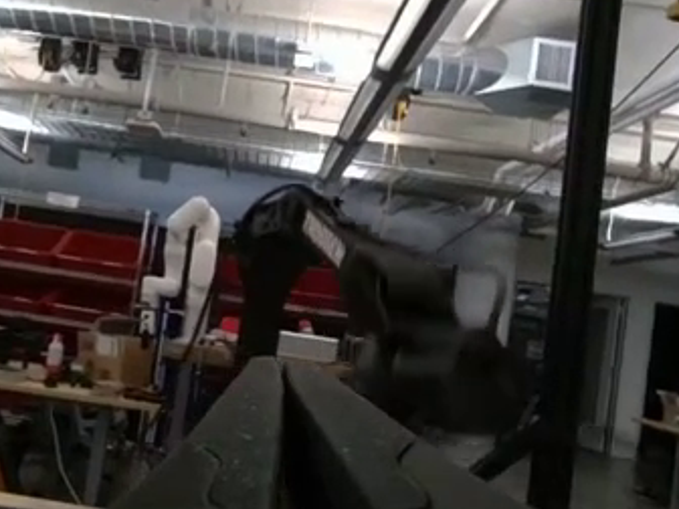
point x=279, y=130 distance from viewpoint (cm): 489
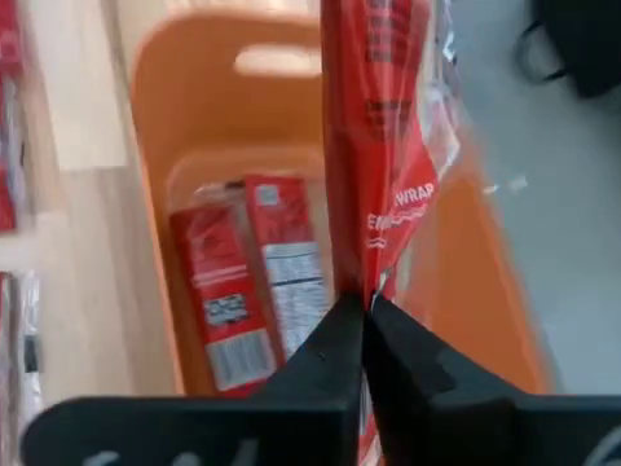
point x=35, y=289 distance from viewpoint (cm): 24
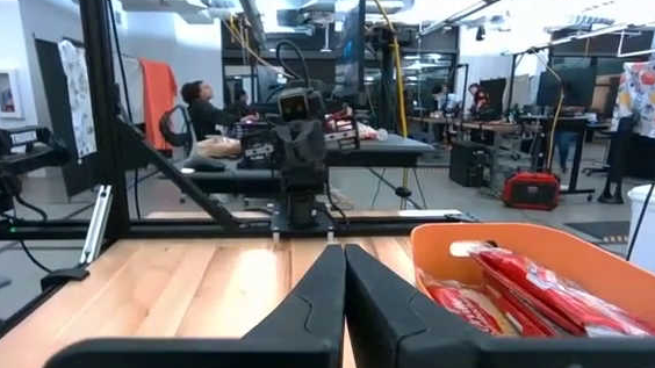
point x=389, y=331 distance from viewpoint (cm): 6
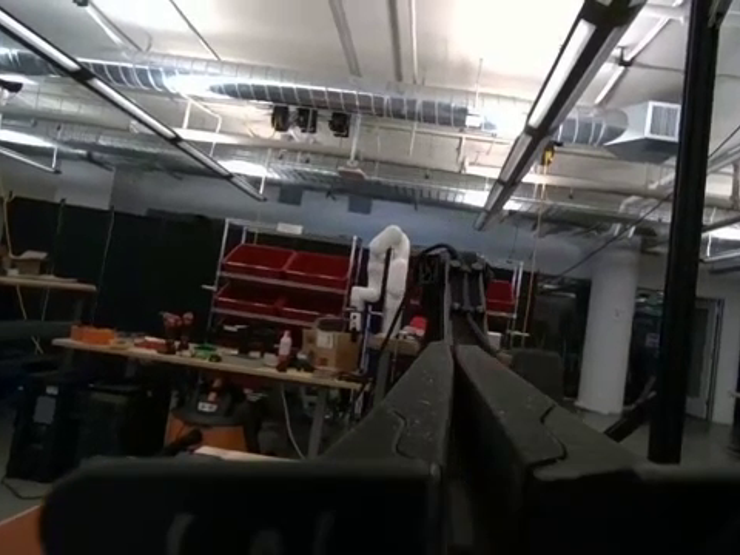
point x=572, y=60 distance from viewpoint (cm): 220
